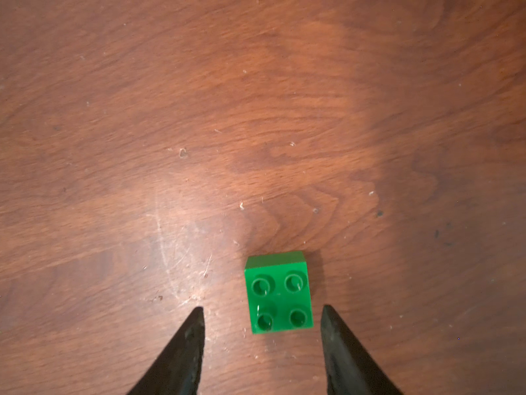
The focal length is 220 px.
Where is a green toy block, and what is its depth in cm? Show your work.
Position in the image: (276, 275)
Edges: (247, 295), (309, 288)
Size in pixels = sqrt((309 - 247)^2 + (295 - 288)^2) = 62 px
True size: about 3.2 cm
Distance from the camera = focal length * true size / size in pixels = 220 * 3.2 / 62 = 11.4 cm
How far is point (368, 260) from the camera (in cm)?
12.6
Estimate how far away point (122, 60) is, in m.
0.124
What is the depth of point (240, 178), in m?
0.126
